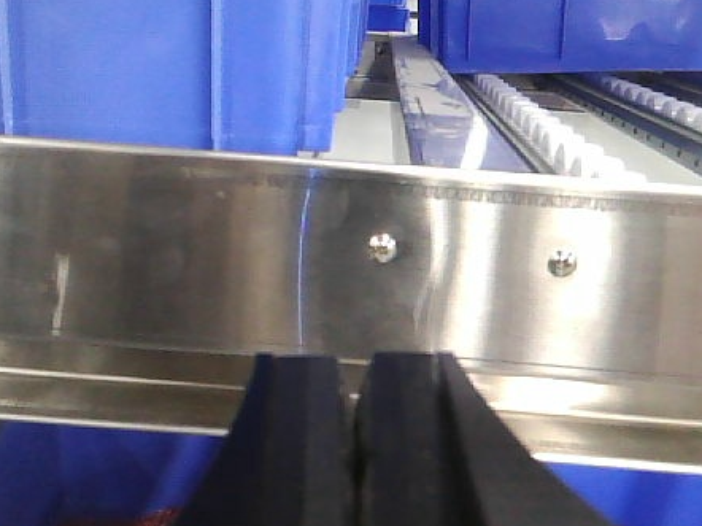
Query: Where along the depth axis is the spot at <659, 213>, counting from the camera? (in centimeters) Tell me briefly.
Result: Its depth is about 23.9 cm.
Query: Is the spot at <339, 433> nearer to the point the photo was taken from than the steel shelf rail located at <351, 267>?
Result: Yes
Query: Depth estimate for the spot at <315, 189>, please. (in centimeters) Tell me briefly.
Result: I'd say 24.1 cm.
Query: depth from camera for the spot at <621, 15>
(in centimeters) Tell me briefly.
Result: 77.6 cm, roughly.
Query: Given 50 cm, is the spot at <699, 102> nearer the camera than that?
Result: No
